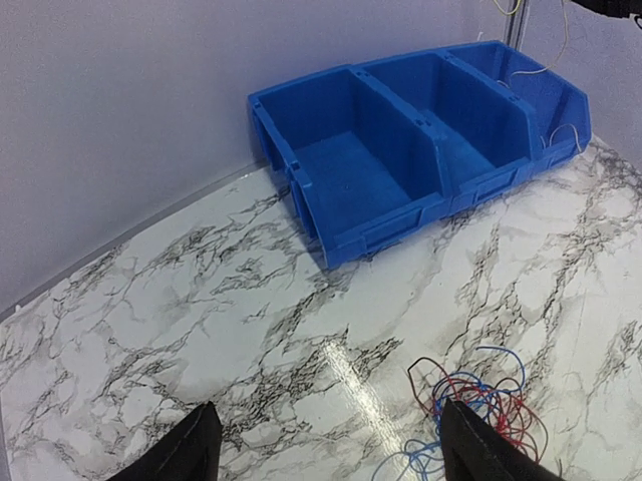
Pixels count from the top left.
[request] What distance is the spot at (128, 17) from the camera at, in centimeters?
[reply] approx. 26.7 cm
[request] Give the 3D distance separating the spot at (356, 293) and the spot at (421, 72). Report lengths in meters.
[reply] approx. 0.359 m
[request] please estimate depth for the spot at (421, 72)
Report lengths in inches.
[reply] approx. 18.4 in
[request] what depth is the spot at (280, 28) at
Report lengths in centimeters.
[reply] approx. 37.1 cm
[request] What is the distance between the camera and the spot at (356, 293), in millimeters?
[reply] approx. 361 mm
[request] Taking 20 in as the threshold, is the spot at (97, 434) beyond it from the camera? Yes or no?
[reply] no
